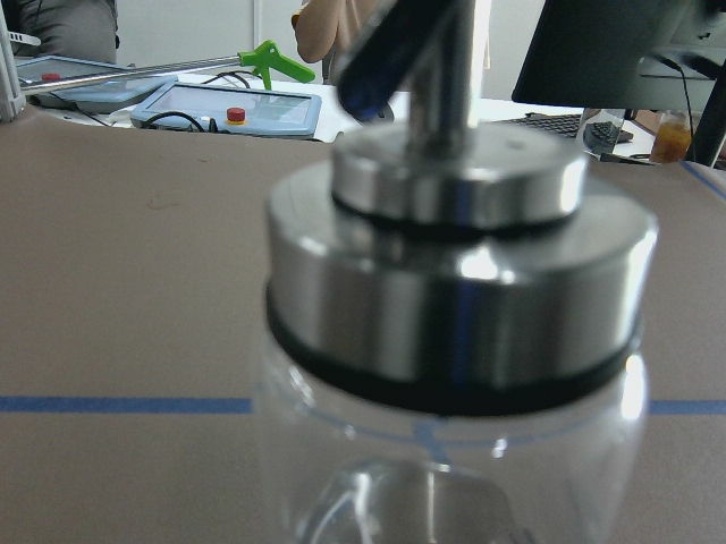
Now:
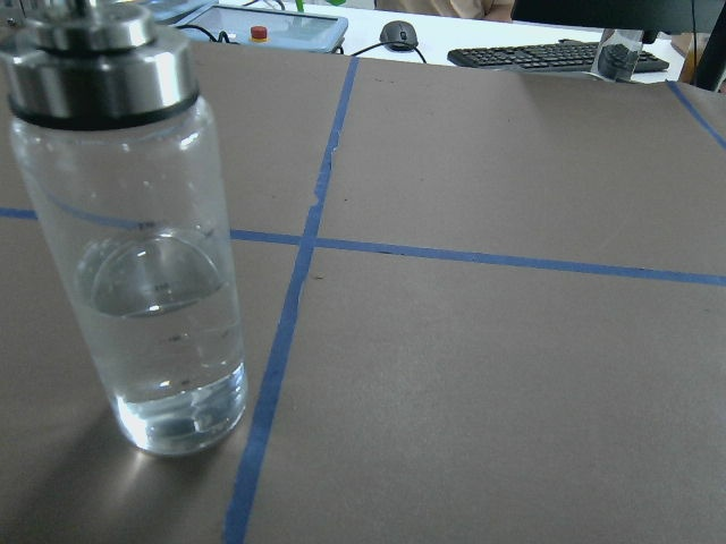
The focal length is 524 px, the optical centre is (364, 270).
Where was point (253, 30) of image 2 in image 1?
[229, 111]
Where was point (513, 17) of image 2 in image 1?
[513, 99]
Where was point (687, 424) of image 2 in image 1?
out of view
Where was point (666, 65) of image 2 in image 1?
[630, 136]
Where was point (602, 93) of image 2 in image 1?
[627, 177]
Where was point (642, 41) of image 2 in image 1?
[624, 118]
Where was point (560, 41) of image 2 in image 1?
[527, 115]
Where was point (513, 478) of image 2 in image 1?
out of view
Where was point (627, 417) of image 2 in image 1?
out of view
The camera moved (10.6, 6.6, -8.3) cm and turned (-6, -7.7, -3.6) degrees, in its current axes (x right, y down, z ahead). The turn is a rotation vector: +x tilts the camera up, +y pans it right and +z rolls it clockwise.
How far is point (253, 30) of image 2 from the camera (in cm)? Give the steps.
In image 1: (229, 111)
Lens distortion: small
With the camera's turn undone = (229, 111) rotated by (6, 7.7, 3.6) degrees = (310, 47)
Disparity in x = 310 − 253 = 57 px
Pixels from centre = 310 − 364 = -54 px
Depth = (focal length × move right − pixels from centre × move ahead) ÷ disparity = (524 × 10.6 − (-54) × (-8.3)) ÷ 57 = (5554.4 − 448.2) ÷ 57 = 5106.2 ÷ 57 = 89.6 cm
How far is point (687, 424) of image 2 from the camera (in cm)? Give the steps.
In image 1: out of view, so can't triangulate
Depth ≈ 26.6 cm
